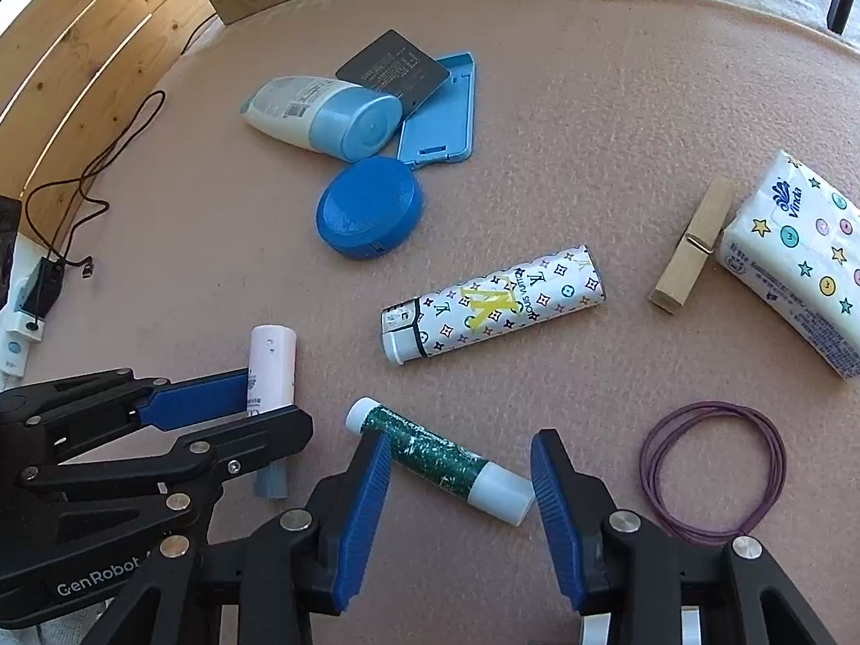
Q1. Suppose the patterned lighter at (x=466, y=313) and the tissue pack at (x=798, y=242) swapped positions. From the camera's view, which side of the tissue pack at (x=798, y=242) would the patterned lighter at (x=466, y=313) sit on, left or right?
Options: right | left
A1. right

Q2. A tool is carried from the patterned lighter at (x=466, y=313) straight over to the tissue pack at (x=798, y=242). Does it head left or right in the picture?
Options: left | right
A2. right

